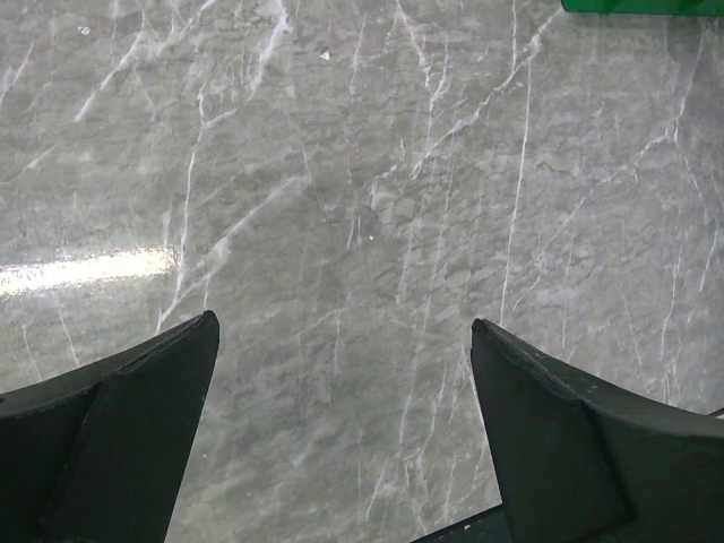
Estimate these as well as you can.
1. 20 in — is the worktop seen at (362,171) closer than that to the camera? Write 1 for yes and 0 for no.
1
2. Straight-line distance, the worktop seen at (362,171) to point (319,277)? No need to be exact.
4 in.
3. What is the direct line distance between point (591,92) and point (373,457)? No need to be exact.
17 in.
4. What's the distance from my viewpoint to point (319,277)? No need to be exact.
14 in.
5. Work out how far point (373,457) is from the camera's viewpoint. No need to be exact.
14 in.
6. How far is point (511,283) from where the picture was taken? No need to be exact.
16 in.
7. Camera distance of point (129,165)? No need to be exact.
12 in.
